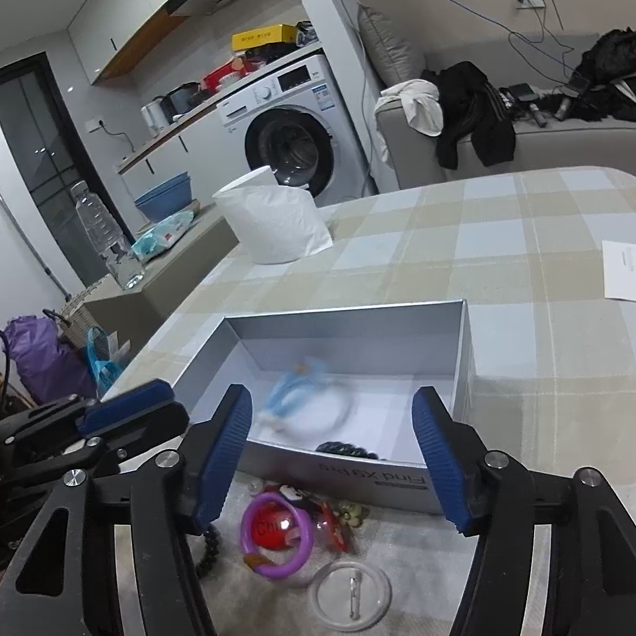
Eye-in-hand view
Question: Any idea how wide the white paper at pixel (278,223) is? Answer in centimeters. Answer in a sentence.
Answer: It's about 12.5 cm across.

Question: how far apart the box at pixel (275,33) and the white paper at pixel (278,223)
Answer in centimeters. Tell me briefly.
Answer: About 133.9 cm.

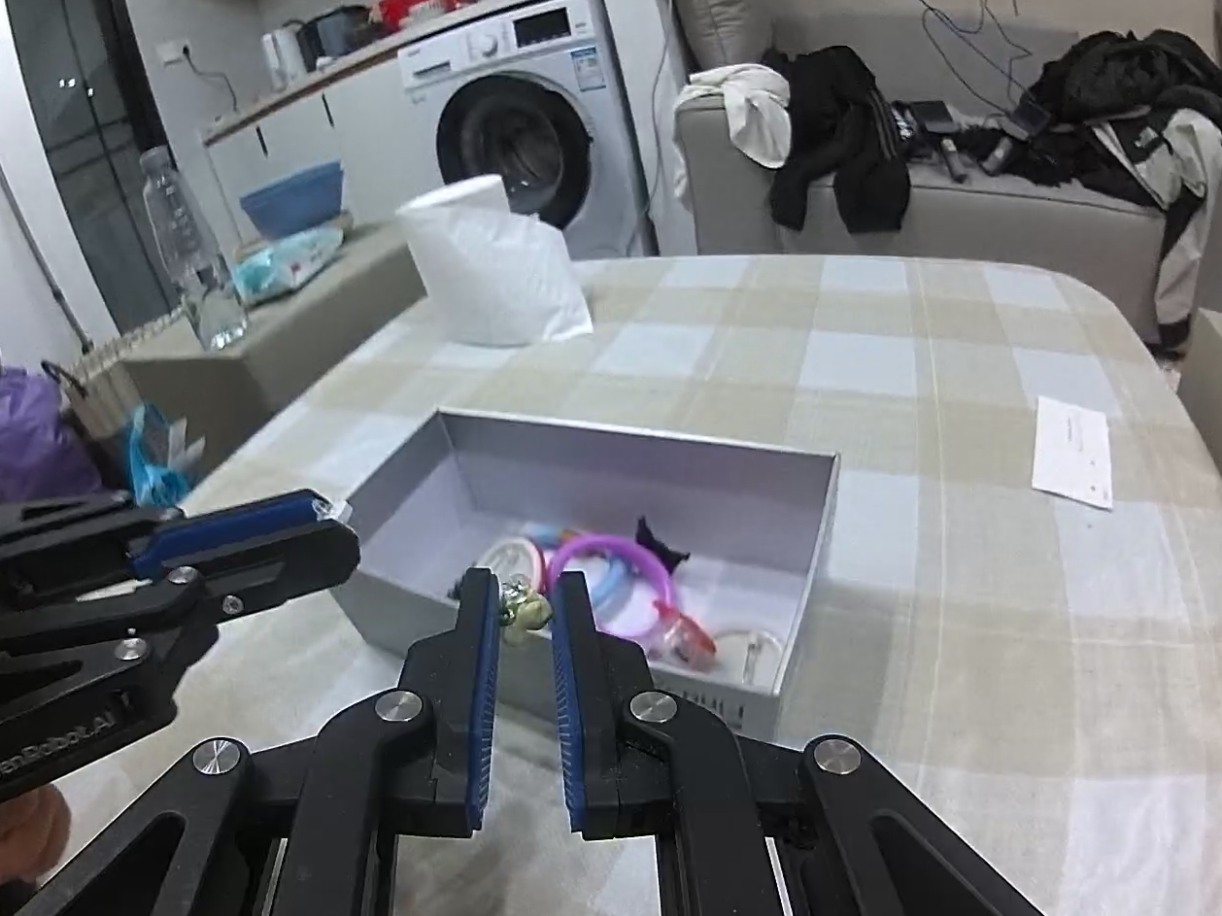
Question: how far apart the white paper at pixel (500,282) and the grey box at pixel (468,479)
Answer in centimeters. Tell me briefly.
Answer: About 22.8 cm.

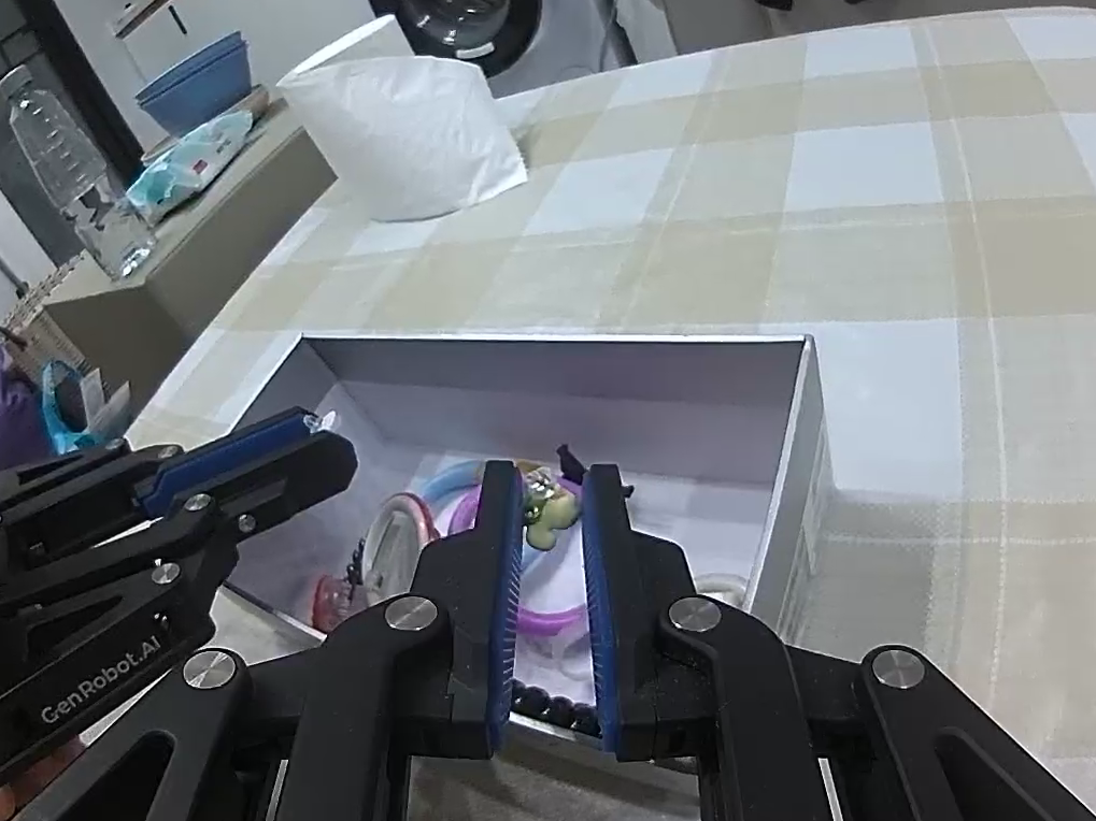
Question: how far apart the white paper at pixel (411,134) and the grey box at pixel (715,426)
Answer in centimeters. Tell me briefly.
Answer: About 31.0 cm.

